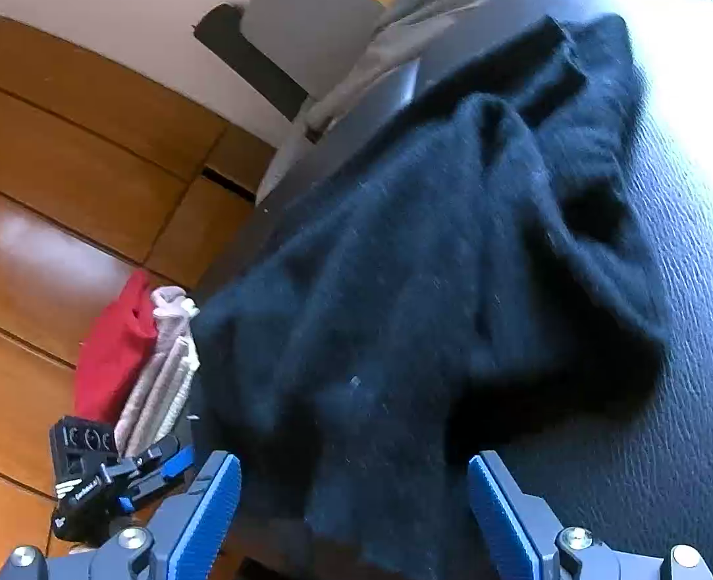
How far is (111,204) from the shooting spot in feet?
3.770

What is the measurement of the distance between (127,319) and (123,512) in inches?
12.24

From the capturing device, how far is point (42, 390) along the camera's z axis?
2.799 feet

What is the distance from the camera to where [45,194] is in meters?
1.009

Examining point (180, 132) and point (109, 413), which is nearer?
point (109, 413)

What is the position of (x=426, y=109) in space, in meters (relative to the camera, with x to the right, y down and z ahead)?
(0.048, -0.125, 0.254)

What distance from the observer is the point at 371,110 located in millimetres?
458

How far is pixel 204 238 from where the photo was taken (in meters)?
1.306

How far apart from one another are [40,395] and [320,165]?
3.269ft

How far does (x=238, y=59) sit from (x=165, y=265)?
0.717 m

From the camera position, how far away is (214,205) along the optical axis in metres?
1.369

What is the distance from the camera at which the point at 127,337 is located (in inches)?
19.85

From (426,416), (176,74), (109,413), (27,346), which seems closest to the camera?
(426,416)

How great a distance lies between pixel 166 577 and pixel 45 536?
1.170 meters

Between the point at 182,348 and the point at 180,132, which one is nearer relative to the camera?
the point at 182,348

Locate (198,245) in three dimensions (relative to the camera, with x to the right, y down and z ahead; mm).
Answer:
(-530, -161, 1289)

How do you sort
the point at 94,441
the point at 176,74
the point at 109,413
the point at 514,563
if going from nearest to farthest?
the point at 514,563 < the point at 94,441 < the point at 109,413 < the point at 176,74

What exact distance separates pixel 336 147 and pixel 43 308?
1.012 meters

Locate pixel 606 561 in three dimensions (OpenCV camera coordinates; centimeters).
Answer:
(5.1, 5.2, 5.5)

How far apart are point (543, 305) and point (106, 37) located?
6.037 ft

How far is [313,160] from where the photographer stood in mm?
569

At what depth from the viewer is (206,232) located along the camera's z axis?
4.318ft

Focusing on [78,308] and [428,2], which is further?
[78,308]
